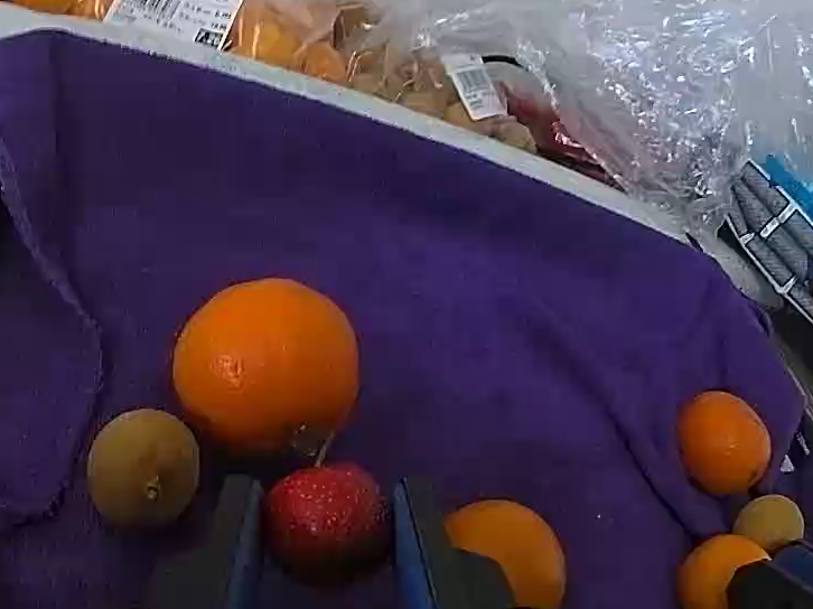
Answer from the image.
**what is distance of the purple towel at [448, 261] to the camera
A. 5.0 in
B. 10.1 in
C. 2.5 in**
B.

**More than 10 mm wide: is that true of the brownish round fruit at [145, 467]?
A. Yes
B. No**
A.

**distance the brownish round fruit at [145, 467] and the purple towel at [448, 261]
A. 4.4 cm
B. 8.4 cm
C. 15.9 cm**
C.

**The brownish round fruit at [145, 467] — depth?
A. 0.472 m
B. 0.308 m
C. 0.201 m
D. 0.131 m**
D.

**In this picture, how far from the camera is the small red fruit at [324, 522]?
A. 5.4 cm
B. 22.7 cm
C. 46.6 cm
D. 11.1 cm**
D.

